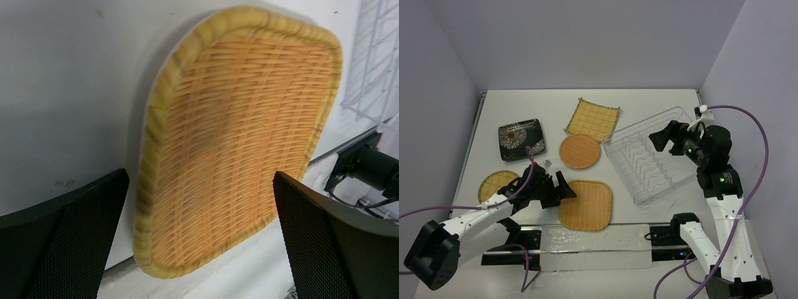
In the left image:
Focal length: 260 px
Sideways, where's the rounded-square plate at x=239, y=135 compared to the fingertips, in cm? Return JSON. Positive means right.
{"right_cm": 2.7}
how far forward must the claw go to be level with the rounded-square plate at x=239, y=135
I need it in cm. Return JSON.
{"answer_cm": 4.4}
